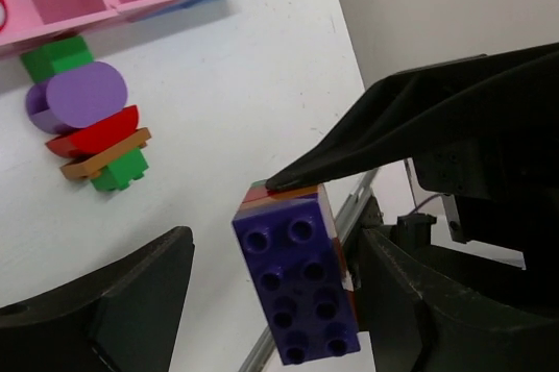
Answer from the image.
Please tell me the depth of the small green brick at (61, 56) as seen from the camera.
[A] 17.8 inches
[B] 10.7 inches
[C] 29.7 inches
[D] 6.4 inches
[B]
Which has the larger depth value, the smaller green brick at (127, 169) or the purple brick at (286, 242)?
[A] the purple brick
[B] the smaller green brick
[B]
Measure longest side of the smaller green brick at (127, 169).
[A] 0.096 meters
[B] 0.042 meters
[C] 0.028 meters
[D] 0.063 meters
[B]
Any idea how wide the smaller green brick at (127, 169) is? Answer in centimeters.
2.1 centimeters
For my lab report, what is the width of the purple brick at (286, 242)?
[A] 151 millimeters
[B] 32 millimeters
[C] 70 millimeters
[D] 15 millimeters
[B]
